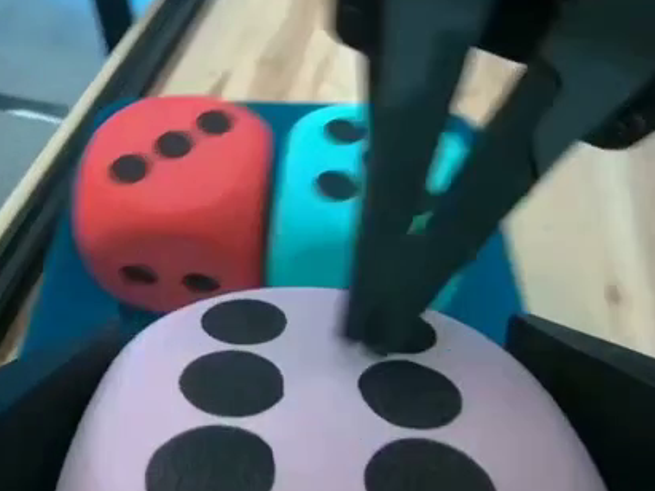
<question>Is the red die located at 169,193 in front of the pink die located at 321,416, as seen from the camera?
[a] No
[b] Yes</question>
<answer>a</answer>
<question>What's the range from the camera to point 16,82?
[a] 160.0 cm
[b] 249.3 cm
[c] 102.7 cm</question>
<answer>a</answer>
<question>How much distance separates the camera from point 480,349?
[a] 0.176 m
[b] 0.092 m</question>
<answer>b</answer>
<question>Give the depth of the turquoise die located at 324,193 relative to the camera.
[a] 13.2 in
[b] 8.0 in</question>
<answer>b</answer>
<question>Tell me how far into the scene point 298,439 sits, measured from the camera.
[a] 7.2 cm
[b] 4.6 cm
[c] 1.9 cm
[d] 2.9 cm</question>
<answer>a</answer>
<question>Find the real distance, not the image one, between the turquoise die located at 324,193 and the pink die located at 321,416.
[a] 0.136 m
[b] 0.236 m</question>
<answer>a</answer>
